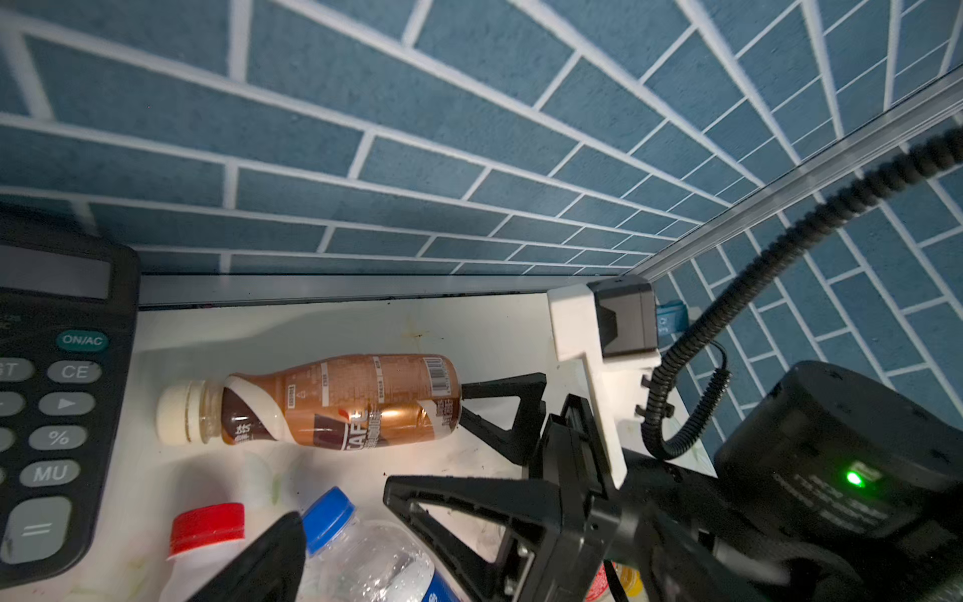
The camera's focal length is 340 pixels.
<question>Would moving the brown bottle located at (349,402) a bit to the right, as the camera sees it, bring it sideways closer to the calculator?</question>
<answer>no</answer>
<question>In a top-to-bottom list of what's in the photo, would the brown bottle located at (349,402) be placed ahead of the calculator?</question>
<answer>no</answer>
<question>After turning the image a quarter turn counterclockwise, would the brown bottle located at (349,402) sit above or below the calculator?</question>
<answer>above</answer>
